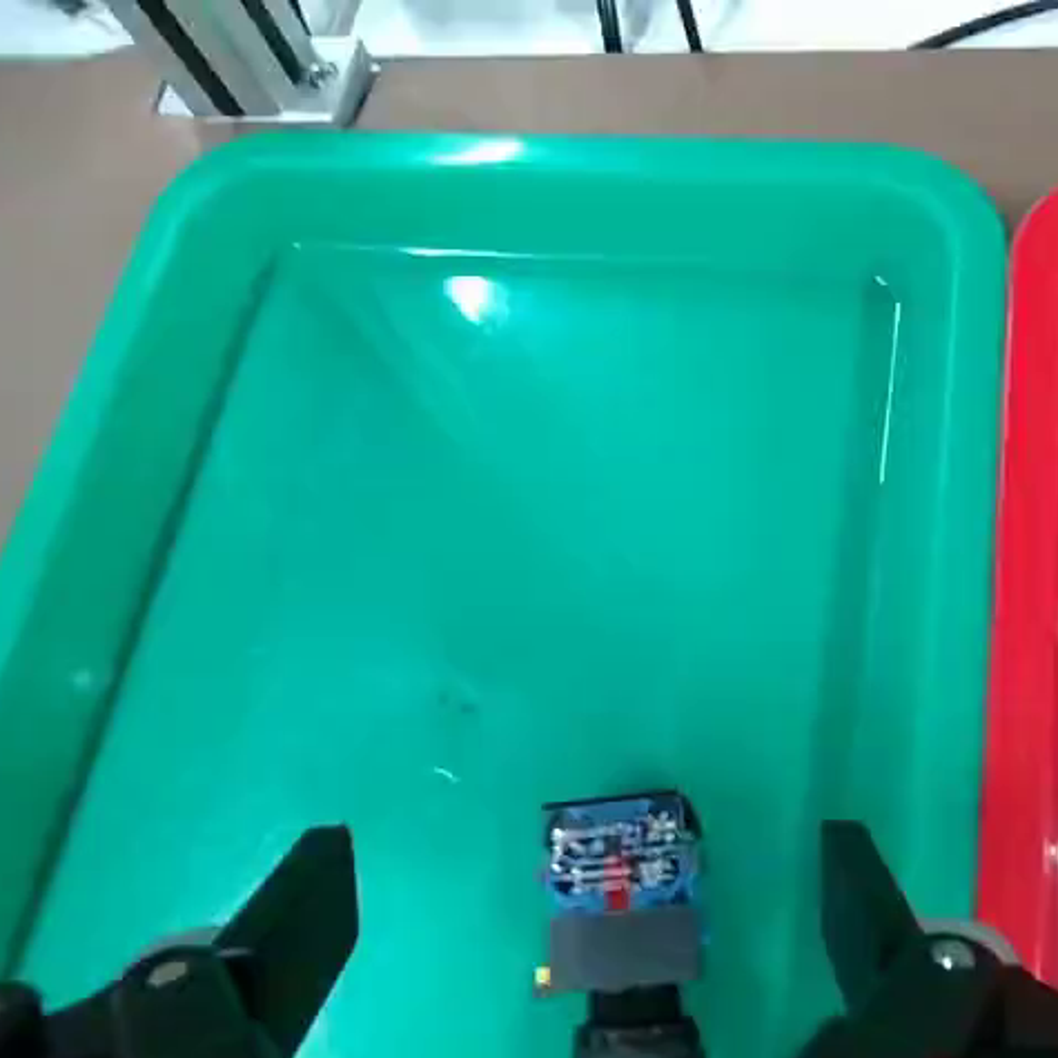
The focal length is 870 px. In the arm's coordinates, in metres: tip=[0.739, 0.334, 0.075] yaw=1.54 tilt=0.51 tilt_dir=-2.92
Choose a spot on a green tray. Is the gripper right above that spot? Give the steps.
Green tray: pixel (493, 477)
Going straight down, the gripper lands at: (627, 846)
Offset right in the picture ≈ -0.045 m
Offset up in the picture ≈ 0.106 m
Picture right, in the arm's axes = (cos(yaw), sin(yaw)) = (cos(1.54), sin(1.54)) = (0.031, 1.000)
Picture up, in the arm's axes = (-sin(yaw), cos(yaw)) = (-1.000, 0.031)
Move = offset right × picture right + offset up × picture up = -0.045 × (0.031, 1.000) + 0.106 × (-1.000, 0.031) = (-0.107, -0.042) m
New position = tip + move = (0.739, 0.334) + (-0.107, -0.042) = (0.632, 0.292) m
Distance to move = √((-0.107)² + (-0.042)²) = 0.115 m
Lined up (within 0.02 m)? 0.115 ≥ 0.02, so no
